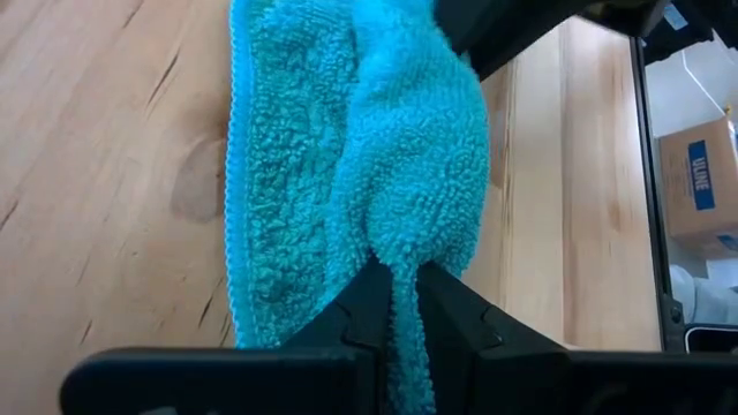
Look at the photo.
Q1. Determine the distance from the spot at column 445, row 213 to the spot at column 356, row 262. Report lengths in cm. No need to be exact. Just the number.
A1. 3

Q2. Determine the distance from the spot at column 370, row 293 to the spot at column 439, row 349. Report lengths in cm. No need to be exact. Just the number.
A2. 2

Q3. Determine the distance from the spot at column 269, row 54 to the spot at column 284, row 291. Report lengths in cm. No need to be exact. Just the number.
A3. 8

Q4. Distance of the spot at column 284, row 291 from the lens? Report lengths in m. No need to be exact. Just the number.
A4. 0.11

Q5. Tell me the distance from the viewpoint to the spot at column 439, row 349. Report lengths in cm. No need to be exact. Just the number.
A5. 8

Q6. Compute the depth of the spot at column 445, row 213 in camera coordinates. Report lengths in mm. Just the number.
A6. 100

